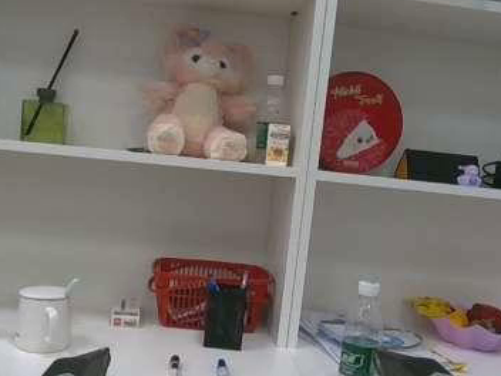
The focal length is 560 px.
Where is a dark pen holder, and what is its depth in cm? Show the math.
Position in the image: (227, 305)
Edge pixels: (222, 347), (228, 286)
Size in the image = √((228 − 222)² + (347 − 286)²) = 61 px
True size ≈ 11.6 cm
Depth = focal length × true size ÷ size in the image = 560 × 11.6 ÷ 61 = 106.5 cm
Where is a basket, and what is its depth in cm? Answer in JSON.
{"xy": [180, 281], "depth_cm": 110.7}
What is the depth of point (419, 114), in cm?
127.8
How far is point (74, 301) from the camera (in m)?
1.267
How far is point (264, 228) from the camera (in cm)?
129.0
